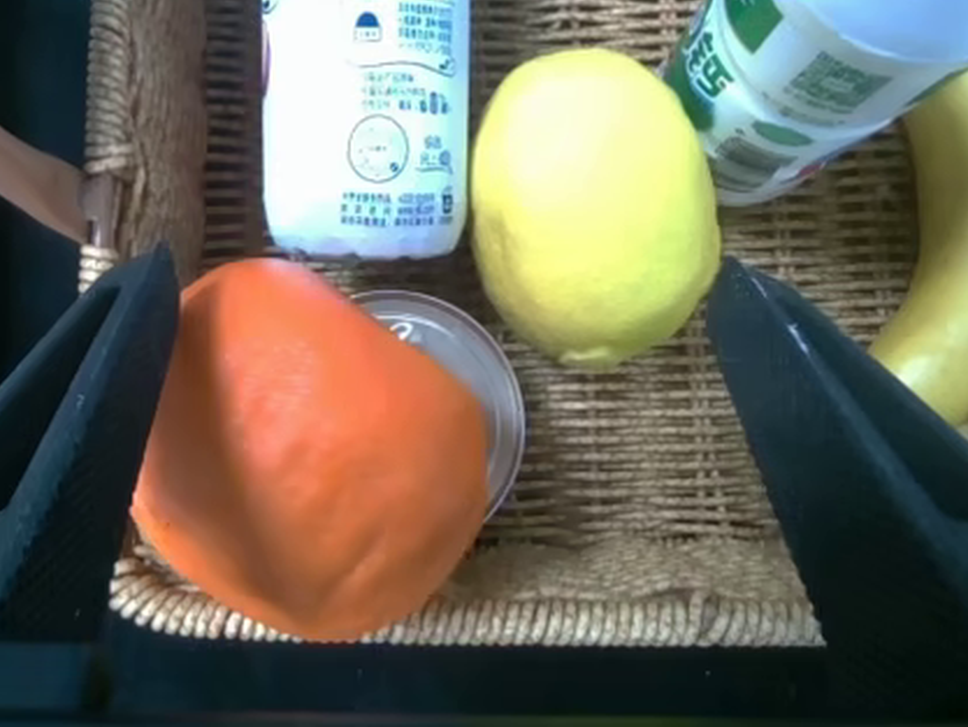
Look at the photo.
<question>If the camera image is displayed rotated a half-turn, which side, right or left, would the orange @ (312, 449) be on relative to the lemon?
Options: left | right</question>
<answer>right</answer>
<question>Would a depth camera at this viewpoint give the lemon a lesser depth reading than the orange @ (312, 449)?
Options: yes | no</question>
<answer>no</answer>
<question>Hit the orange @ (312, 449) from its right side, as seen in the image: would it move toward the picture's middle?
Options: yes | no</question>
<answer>no</answer>
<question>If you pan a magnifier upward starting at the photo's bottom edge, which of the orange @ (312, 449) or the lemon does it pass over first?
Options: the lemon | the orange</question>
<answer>the orange</answer>
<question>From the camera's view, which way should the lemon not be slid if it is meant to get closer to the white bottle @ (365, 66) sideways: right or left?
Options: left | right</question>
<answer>right</answer>
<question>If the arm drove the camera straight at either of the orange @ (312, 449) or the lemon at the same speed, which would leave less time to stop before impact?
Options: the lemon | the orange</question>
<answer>the orange</answer>
